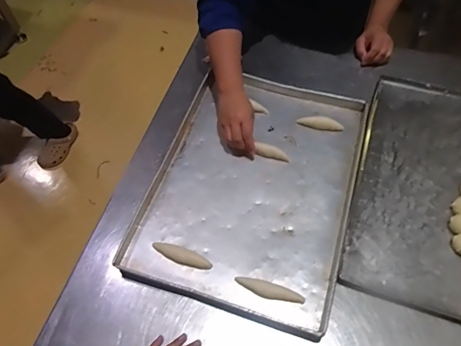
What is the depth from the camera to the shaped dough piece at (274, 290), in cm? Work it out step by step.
Edge pixels: (234, 279), (304, 302)
Physical span across the line of sight ≈ 13.1 cm
Span in the image = √((304 - 234)² + (302 - 279)²) = 74 px
Focal length ≈ 380 px
Distance from the camera = focal length × physical span / span in the image = 380 × 13.1 / 74 = 67.3 cm
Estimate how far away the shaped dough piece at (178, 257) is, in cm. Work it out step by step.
Edge pixels: (152, 244), (212, 267)
Physical span across the line of sight ≈ 11.8 cm
Span in the image = √((212 - 152)² + (267 - 244)²) = 64 px
Distance from the camera = focal length × physical span / span in the image = 380 × 11.8 / 64 = 70.1 cm
